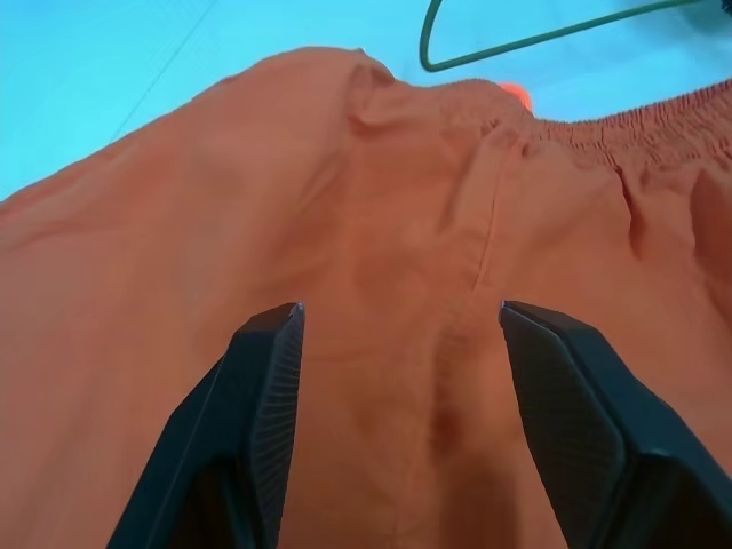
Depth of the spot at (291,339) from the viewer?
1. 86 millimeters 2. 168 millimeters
1.

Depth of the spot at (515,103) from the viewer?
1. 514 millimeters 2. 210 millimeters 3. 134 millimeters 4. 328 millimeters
2.

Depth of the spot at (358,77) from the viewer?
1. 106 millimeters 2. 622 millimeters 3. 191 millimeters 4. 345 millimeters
3.

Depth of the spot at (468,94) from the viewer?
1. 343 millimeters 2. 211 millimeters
2.

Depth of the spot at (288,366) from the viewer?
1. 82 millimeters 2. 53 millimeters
1.

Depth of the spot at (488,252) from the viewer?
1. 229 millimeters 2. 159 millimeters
2.

